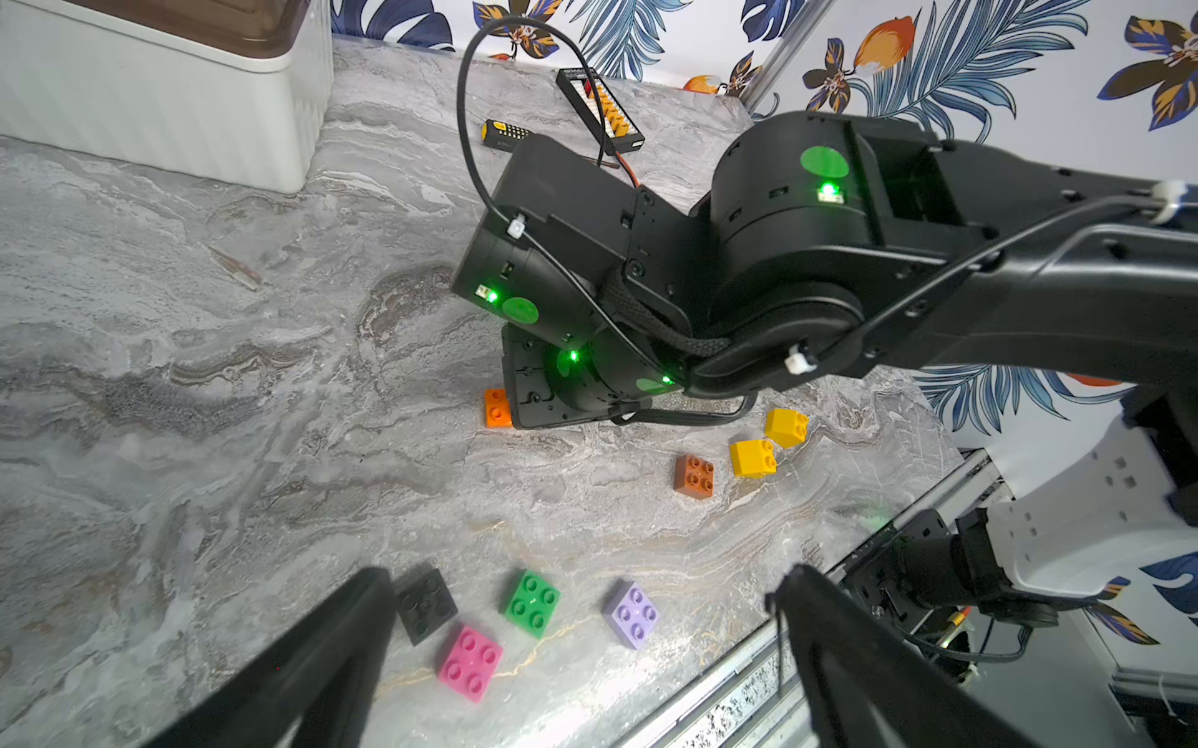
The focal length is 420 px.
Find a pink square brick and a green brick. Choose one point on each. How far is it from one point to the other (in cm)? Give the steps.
Pink square brick: pixel (472, 663), depth ≈ 27.9 cm
Green brick: pixel (534, 598), depth ≈ 30.9 cm
Offset across the image ≈ 4.5 cm
Depth offset = 30.9 - 27.9 = 3.0 cm
Distance = √(offset across the image² + depth offset²) = √(4.5² + 3.0²) = 5.4 cm
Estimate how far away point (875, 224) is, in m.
0.14
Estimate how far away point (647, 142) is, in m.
0.64
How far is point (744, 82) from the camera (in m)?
0.81
